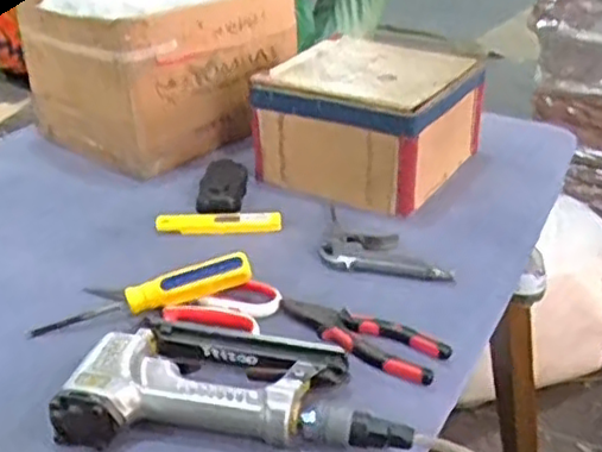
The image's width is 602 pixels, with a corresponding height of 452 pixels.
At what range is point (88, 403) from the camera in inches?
21.92

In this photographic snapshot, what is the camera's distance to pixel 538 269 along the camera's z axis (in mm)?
1056

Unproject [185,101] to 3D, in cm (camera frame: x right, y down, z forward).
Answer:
(-14.3, -15.4, 97.9)

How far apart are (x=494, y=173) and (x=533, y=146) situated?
0.106 metres

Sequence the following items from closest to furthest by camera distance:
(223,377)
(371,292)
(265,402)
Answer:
(265,402) → (223,377) → (371,292)

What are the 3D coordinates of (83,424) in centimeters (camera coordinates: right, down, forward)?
(-15.4, 14.0, 56.0)

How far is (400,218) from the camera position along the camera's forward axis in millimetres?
852

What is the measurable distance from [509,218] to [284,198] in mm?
269

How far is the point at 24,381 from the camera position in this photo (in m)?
0.628

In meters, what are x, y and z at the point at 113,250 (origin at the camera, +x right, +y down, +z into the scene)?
(-0.196, 0.025, 0.826)

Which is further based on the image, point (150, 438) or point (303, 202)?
point (303, 202)

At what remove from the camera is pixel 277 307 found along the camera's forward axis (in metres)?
0.715

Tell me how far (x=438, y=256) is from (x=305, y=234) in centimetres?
14.5

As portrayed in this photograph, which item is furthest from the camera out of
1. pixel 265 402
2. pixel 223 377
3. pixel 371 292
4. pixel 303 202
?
pixel 303 202

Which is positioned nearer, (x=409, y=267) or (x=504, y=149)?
(x=409, y=267)

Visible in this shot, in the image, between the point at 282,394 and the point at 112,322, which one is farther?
the point at 112,322

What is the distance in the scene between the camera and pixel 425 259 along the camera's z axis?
2.568 ft

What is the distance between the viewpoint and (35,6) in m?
0.986

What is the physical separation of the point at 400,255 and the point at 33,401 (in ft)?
1.227

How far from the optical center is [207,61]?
3.231 feet

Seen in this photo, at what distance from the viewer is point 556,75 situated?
6.617 feet

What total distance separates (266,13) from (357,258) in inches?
16.52

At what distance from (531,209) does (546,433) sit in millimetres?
811
